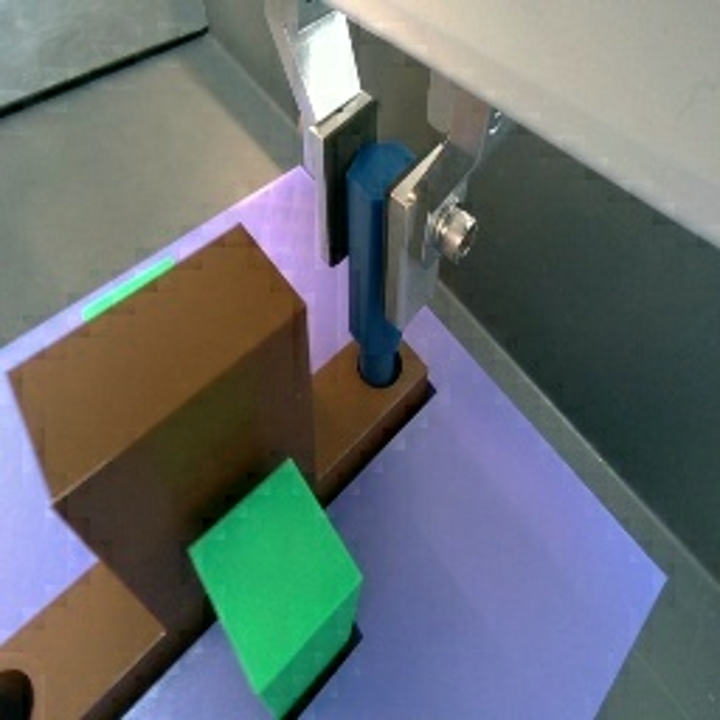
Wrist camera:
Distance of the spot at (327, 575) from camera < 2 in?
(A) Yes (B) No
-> B
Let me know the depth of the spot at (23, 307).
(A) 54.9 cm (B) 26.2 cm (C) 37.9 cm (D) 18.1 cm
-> B
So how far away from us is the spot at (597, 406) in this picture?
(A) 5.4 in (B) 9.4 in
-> B
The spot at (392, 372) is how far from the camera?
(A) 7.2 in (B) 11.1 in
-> A
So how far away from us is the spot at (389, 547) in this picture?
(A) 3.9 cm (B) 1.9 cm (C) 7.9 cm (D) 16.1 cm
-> D
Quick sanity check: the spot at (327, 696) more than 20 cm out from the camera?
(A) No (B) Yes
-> A
